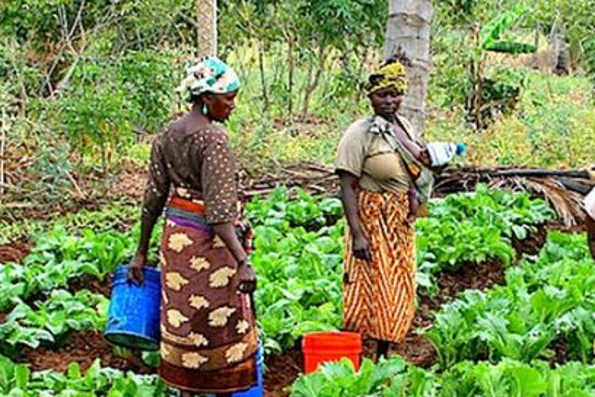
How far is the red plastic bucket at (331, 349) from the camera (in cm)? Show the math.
Edge pixels: (301, 353), (362, 348)
True size ≈ 29.2 cm
Size in pixels = √((362 − 301)² + (353 − 348)²) = 61 px
Focal length ≈ 1120 px
Distance from the camera = focal length × true size ÷ size in pixels = 1120 × 29.2 ÷ 61 = 536.1 cm
